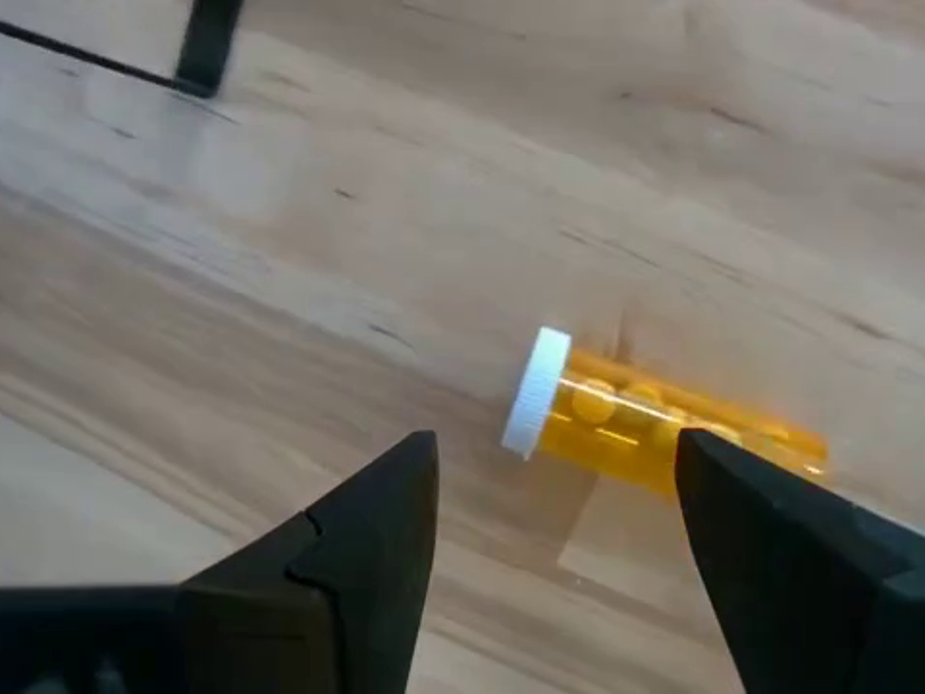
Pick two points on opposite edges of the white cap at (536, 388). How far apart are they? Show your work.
Physical size: about 2.7 cm
Endpoints: (515, 451), (558, 329)
Apparent size = sqrt((558 - 515)^2 + (451 - 329)^2) = 129 px
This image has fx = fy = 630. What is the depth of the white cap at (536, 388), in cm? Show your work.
Distance from the camera = focal length * physical size / apparent size = 630 * 2.7 / 129 = 13.2 cm
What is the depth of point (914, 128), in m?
0.129
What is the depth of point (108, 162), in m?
0.154
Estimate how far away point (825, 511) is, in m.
0.074
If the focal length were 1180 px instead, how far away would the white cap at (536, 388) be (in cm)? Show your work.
Distance from the camera = focal length * physical size / apparent size = 1180 * 2.7 / 129 = 24.7 cm
